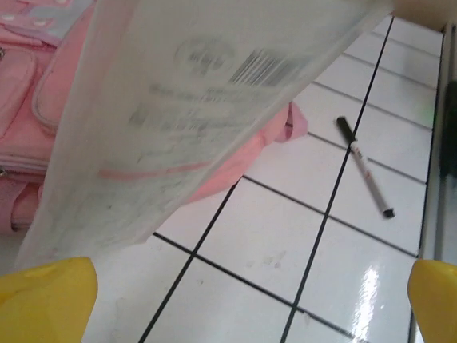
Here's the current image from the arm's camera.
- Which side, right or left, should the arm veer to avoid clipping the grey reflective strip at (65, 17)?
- Right.
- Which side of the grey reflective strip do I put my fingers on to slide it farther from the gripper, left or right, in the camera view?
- Right.
